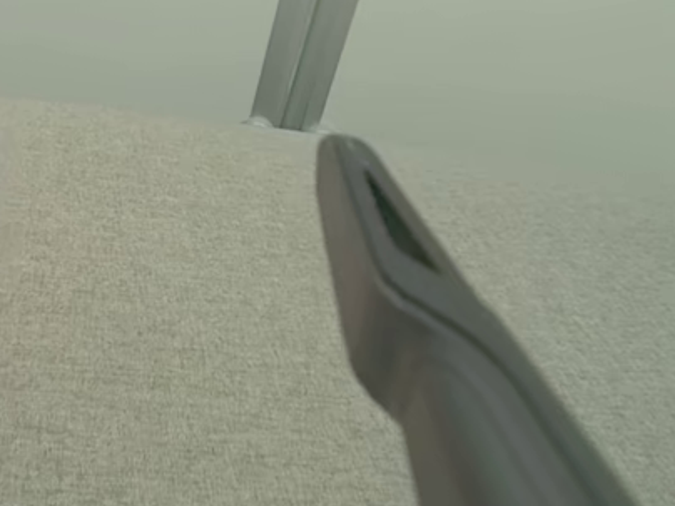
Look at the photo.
1. Could you estimate how far the spot at pixel (96, 12) is from the camera?
A: 259 mm B: 431 mm C: 1196 mm D: 718 mm
D: 718 mm
2. Determine whether the spot at pixel (154, 54) or the spot at pixel (49, 466) is closer to the camera.
A: the spot at pixel (154, 54) B: the spot at pixel (49, 466)
B: the spot at pixel (49, 466)
3. I want to know how far the spot at pixel (415, 319) is from the camera.
A: 150 mm B: 83 mm
B: 83 mm
4. Quick sanity check: the spot at pixel (223, 465) more than 500 mm out from the camera?
A: No B: Yes
A: No
5. Estimate how far the spot at pixel (49, 466) lies from the spot at pixel (137, 313) in the physical scene.
A: 78 mm B: 40 mm
A: 78 mm
6. Estimate how far from the lens the spot at pixel (137, 313) is.
A: 314 mm B: 149 mm
A: 314 mm
